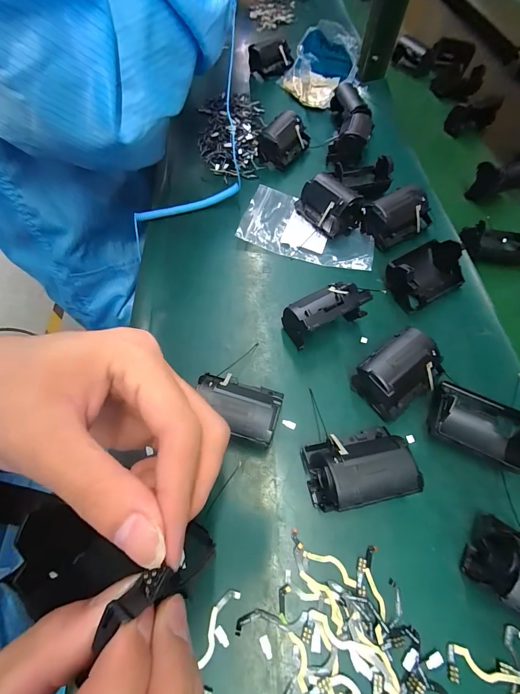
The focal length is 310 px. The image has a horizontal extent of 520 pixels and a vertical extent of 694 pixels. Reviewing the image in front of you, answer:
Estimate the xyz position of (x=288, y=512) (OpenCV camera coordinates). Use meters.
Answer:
(0.021, 0.122, 0.231)

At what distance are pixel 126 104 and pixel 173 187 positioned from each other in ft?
0.47

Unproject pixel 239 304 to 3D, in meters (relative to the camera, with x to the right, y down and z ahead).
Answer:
(-0.021, -0.044, 0.320)

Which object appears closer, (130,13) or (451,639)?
(451,639)

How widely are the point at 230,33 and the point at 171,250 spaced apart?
0.25 metres

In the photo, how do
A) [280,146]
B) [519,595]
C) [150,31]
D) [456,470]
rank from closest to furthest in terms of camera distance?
[519,595], [456,470], [150,31], [280,146]

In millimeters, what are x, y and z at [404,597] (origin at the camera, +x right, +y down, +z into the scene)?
(97, 167, 209)

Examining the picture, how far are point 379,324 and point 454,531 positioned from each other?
0.592 feet

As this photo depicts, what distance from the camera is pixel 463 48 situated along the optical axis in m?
0.59

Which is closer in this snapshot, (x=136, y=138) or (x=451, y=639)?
(x=451, y=639)

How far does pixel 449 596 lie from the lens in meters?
0.21

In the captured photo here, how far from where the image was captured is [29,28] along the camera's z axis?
0.22 metres

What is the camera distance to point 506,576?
0.612 ft

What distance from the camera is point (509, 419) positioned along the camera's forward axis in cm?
25.5

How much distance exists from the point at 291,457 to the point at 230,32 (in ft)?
1.50

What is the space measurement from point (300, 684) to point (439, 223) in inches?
17.09

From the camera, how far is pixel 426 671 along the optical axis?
18.9 cm

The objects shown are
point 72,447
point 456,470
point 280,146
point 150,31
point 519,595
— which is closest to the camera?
point 72,447

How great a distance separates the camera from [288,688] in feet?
0.61

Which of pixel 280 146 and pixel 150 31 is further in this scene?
pixel 280 146

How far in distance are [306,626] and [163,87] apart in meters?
0.45

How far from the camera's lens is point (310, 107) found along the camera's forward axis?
1.646 feet

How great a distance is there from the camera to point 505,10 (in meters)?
1.01
